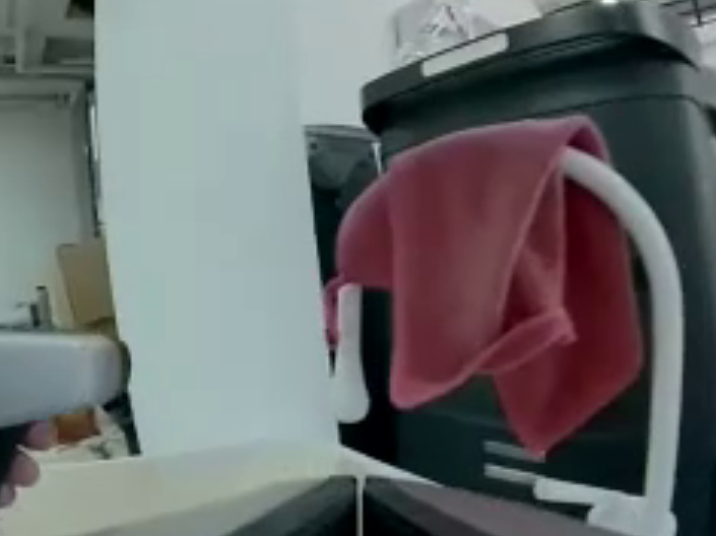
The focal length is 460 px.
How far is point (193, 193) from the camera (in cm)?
54.0
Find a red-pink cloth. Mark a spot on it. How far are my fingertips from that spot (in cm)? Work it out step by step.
Where the fingertips would meet: pixel (341, 475), depth ≈ 10.7 cm
Red-pink cloth: pixel (504, 269), depth ≈ 22.2 cm
Forward = object depth − fingertip depth = 22.2 − 10.7 = 11.5 cm
Right of the fingertips ≈ 7.4 cm
Down from the fingertips ≈ -4.8 cm
Distance = √(forward² + right² + down²) = √(11.5² + 7.4² + (-4.8)²) = 14.5 cm
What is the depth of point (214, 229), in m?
0.559
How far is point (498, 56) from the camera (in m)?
0.533
